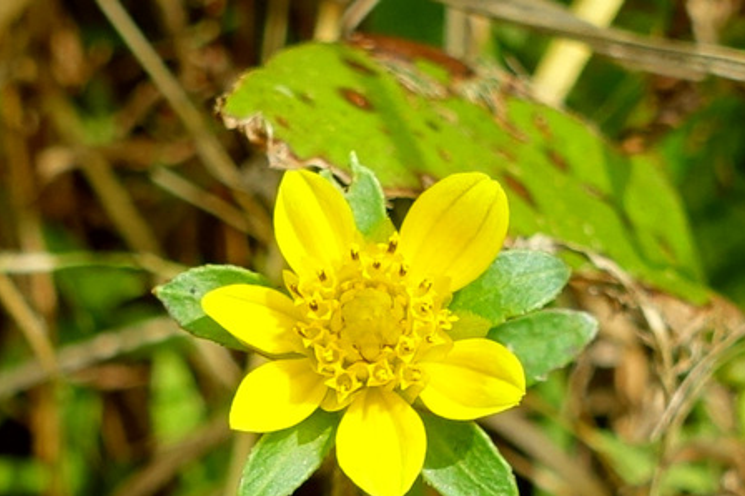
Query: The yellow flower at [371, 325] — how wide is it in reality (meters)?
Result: 0.021 m
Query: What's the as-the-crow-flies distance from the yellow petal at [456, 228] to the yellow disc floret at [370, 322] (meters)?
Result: 0.008 m
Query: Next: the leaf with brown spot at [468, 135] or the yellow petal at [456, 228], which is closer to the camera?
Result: the yellow petal
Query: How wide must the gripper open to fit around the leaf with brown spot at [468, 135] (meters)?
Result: 0.012 m
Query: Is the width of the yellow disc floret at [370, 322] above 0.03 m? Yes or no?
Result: no
